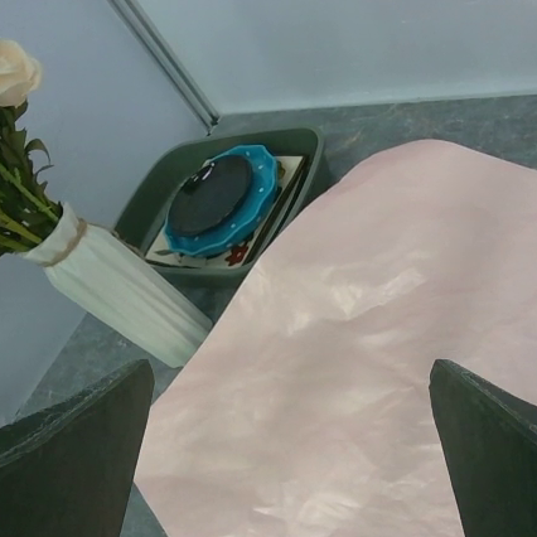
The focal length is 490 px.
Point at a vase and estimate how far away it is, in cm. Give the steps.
Position in the image: (87, 264)
Edges: (96, 317), (143, 260)
Size in pixels = sqrt((143 - 96)^2 + (317 - 260)^2) = 74 px
Real size ≈ 7.9 cm
Distance = focal length * real size / size in pixels = 490 * 7.9 / 74 = 52.3 cm
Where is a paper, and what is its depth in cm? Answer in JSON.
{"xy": [291, 473], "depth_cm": 48.1}
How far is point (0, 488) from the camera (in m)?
0.073
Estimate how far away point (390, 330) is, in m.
0.515
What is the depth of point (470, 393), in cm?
11.6
